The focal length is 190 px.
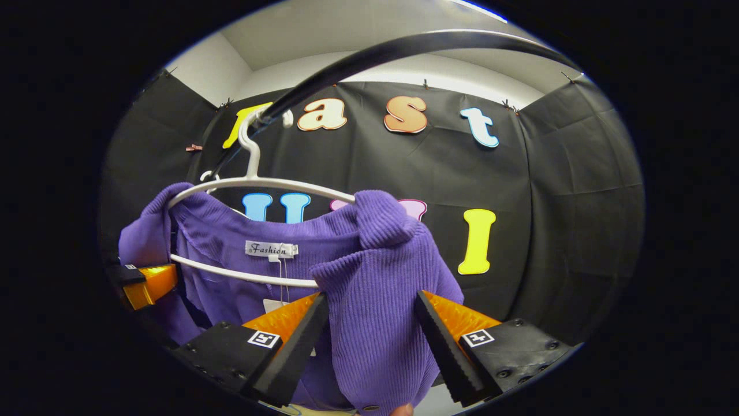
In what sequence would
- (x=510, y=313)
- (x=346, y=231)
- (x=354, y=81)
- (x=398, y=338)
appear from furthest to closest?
(x=354, y=81) → (x=510, y=313) → (x=346, y=231) → (x=398, y=338)

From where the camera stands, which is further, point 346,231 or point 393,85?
point 393,85

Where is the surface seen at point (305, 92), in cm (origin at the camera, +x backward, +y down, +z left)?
(-10.6, -10.4, 5.1)

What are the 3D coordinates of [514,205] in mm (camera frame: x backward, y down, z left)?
(-659, -36, -647)

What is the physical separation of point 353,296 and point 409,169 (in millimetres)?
633

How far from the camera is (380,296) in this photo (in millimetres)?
125

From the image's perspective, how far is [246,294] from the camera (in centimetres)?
14.8

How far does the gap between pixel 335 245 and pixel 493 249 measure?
2.403 feet

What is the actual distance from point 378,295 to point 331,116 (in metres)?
0.838

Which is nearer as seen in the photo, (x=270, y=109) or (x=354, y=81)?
(x=270, y=109)

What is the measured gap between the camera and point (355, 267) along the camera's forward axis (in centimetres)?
13.4

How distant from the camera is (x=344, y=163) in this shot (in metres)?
0.687

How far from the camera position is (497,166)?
68.1cm

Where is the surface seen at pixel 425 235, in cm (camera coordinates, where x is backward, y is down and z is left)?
(-15.3, 2.2, -4.6)

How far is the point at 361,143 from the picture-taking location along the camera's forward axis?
69.6cm

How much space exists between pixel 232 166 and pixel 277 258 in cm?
84.1

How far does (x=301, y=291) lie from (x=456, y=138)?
2.744 feet

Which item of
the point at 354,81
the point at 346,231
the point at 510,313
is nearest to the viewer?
the point at 346,231

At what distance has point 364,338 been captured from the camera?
0.108 m

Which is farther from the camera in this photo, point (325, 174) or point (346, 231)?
point (325, 174)

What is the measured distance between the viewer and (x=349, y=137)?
0.702 metres

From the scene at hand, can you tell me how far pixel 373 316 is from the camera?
0.118 metres

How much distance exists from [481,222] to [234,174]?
3.667 ft
